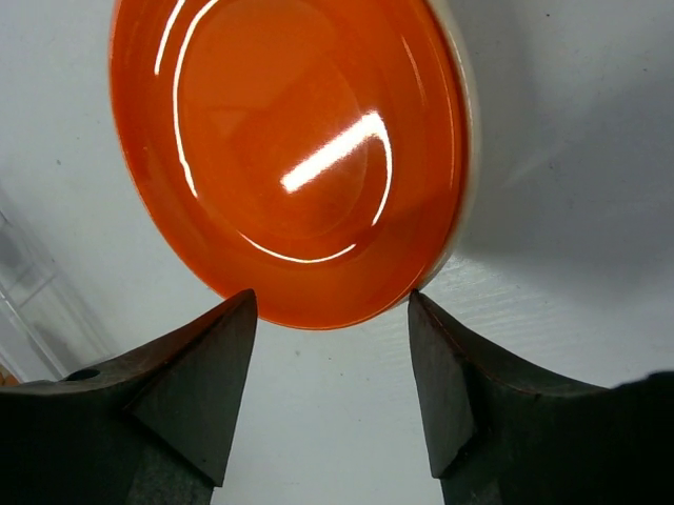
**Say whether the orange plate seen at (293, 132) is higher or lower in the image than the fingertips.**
Higher

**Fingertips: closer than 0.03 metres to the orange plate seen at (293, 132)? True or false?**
False

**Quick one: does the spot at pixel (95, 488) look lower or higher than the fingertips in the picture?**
Lower

